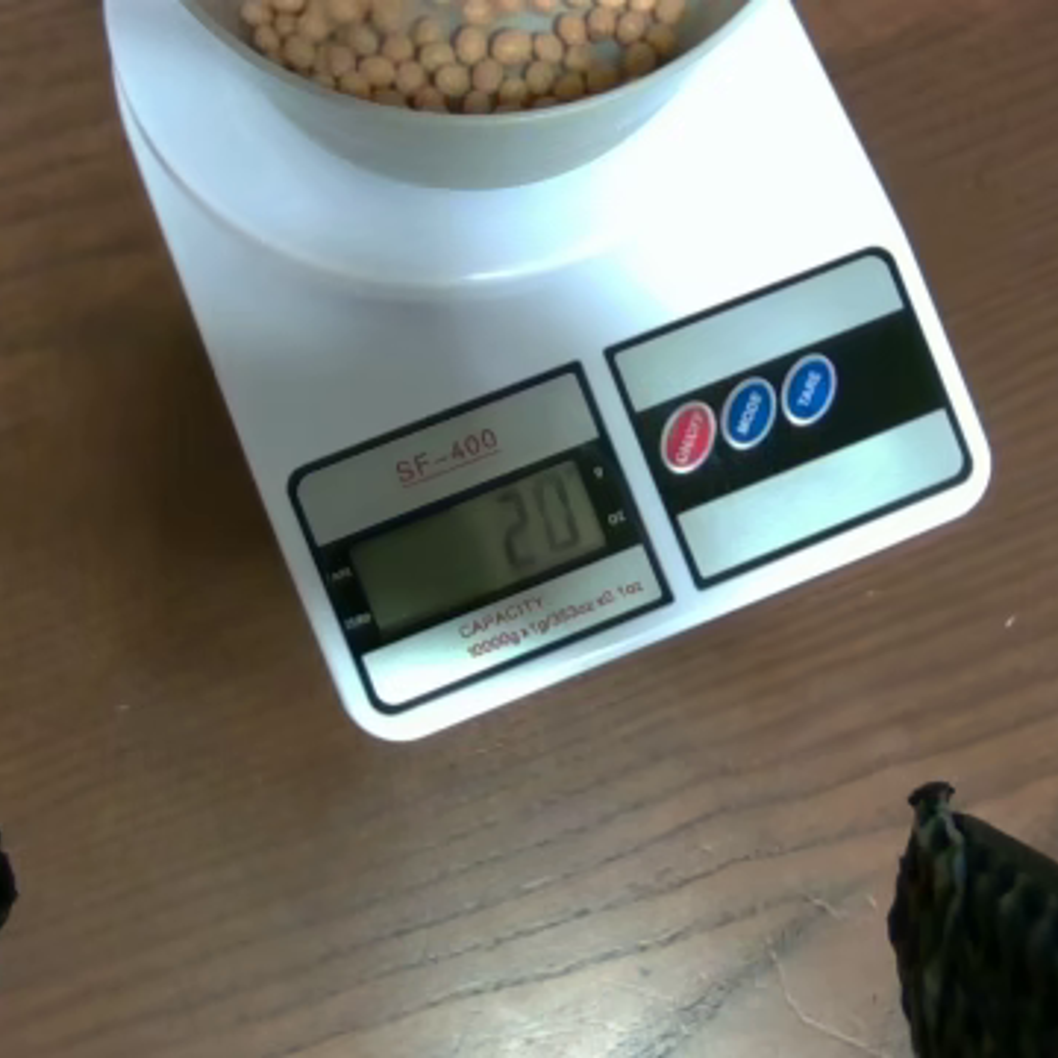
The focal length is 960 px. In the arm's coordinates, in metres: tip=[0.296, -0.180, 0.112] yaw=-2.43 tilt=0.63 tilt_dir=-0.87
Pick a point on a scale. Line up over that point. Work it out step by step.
Scale: at (598, 395)
Where the gripper would land: (446, 778)
Error right in the picture ≈ 0.032 m
Error up in the picture ≈ 0.081 m
Picture right, in the arm's axes = (cos(yaw), sin(yaw)) = (cos(-2.43), sin(-2.43)) = (-0.757, -0.653)
Picture up, in the arm's axes = (-sin(yaw), cos(yaw)) = (0.653, -0.757)
Move = error right · picture right + error up · picture up = 0.032 · (-0.757, -0.653) + 0.081 · (0.653, -0.757) = (0.029, -0.082) m
Target = tip + move = (0.296, -0.180) + (0.029, -0.082) = (0.325, -0.262) m
Distance to move = √(0.029² + (-0.082)²) = 0.087 m
Lined up to begin with (within 0.02 m)? 0.087 ≥ 0.02, so no
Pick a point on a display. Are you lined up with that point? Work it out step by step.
Display: at (518, 530)
Where the gripper would land: (446, 778)
Error right in the picture ≈ 0.015 m
Error up in the picture ≈ 0.052 m
Picture right, in the arm's axes = (cos(yaw), sin(yaw)) = (cos(-2.43), sin(-2.43)) = (-0.757, -0.653)
Picture up, in the arm's axes = (-sin(yaw), cos(yaw)) = (0.653, -0.757)
Move = error right · picture right + error up · picture up = 0.015 · (-0.757, -0.653) + 0.052 · (0.653, -0.757) = (0.023, -0.049) m
Target = tip + move = (0.296, -0.180) + (0.023, -0.049) = (0.319, -0.229) m
Distance to move = √(0.023² + (-0.049)²) = 0.054 m
Lined up (within 0.02 m)? 0.054 ≥ 0.02, so no
